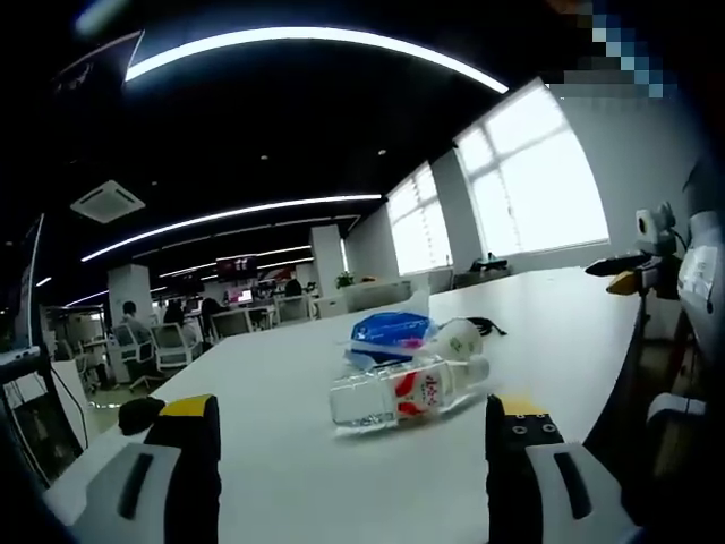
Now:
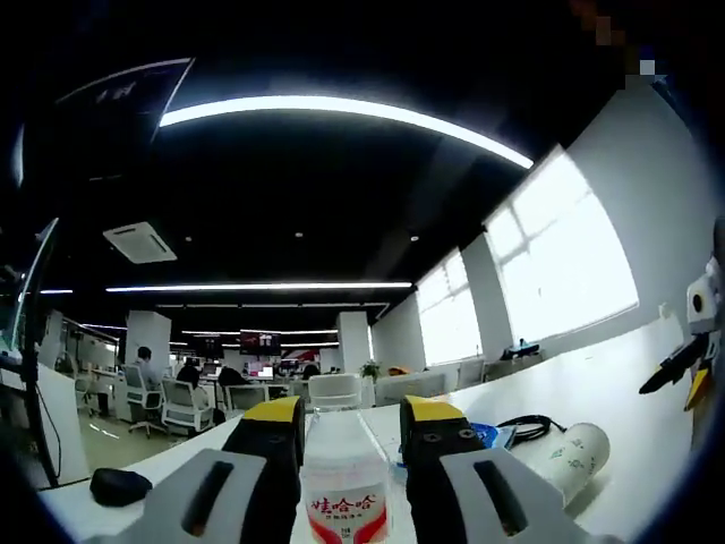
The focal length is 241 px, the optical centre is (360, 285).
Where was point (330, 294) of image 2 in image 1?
[300, 210]
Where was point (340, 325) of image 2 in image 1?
[313, 240]
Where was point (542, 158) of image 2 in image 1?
[517, 86]
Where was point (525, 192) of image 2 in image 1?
[498, 115]
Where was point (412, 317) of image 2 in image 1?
[384, 228]
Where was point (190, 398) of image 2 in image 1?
[179, 337]
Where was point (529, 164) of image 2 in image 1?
[504, 90]
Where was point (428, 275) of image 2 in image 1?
[398, 188]
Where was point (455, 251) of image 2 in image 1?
[425, 164]
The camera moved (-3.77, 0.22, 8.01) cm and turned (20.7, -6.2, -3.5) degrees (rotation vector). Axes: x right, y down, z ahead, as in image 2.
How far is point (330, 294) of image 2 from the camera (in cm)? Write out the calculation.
In image 1: (300, 210)
Lens distortion: small
Without the rotation = (300, 210) rotated by (-20.7, 6.2, 3.5) degrees = (331, 297)
Shift in y = 297 − 294 = 3 px, too small to triangulate
Depth ≈ 531.7 cm
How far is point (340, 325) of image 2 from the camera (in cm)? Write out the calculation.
In image 1: (313, 240)
Lens distortion: small
Without the rotation = (313, 240) rotated by (-20.7, 6.2, 3.5) degrees = (340, 326)
Shift in y = 326 − 325 = 1 px, too small to triangulate
Depth ≈ 562.1 cm
